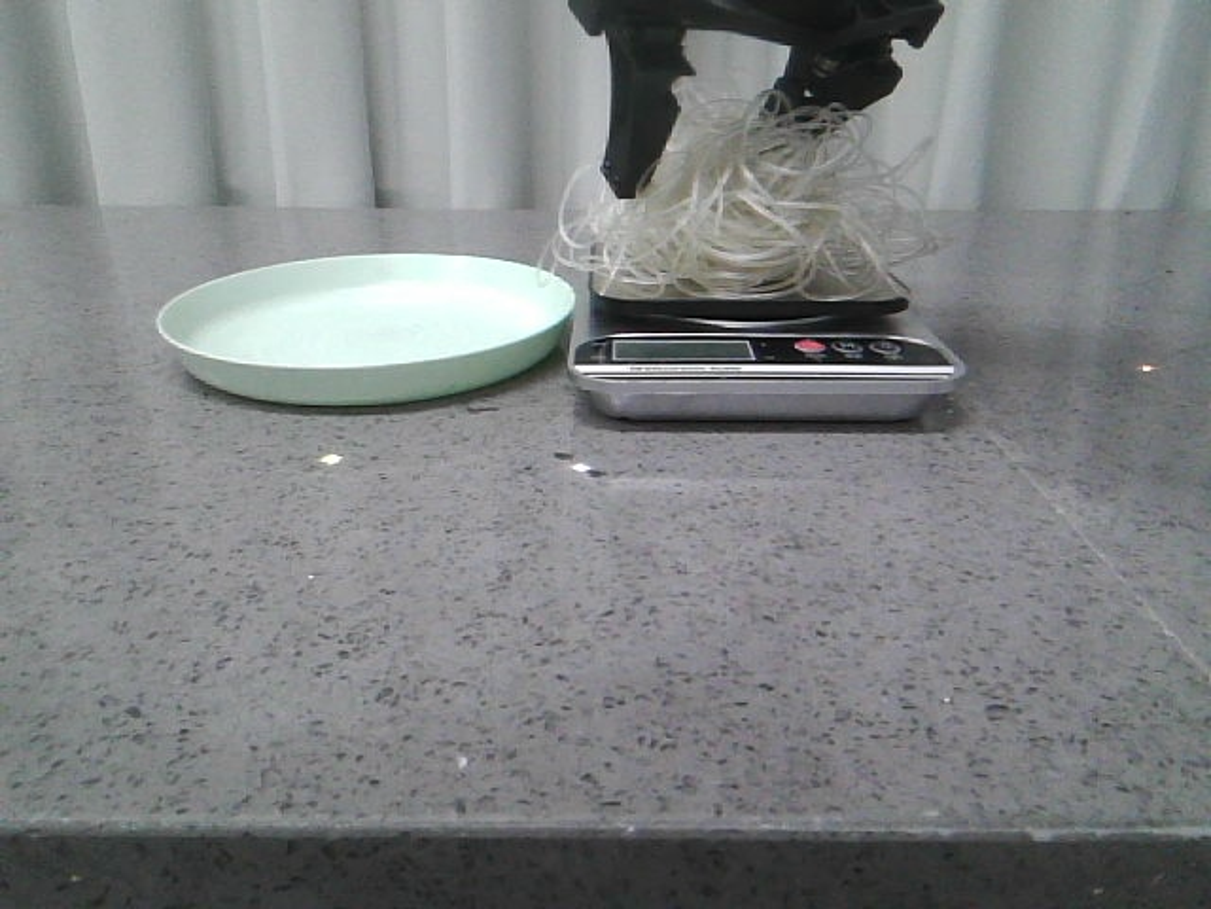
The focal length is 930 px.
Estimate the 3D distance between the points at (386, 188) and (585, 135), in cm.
18.5
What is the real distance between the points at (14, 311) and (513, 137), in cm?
45.6
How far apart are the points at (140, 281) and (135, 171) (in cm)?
9.1
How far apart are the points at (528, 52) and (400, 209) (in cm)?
17.3
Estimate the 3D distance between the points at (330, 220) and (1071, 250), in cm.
64.0
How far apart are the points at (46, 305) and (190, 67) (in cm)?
24.8
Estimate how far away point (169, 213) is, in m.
0.775
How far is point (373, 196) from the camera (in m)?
0.806
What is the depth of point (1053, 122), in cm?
80.2
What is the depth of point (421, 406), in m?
0.363
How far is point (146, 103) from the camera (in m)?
0.739
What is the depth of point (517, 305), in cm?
48.9
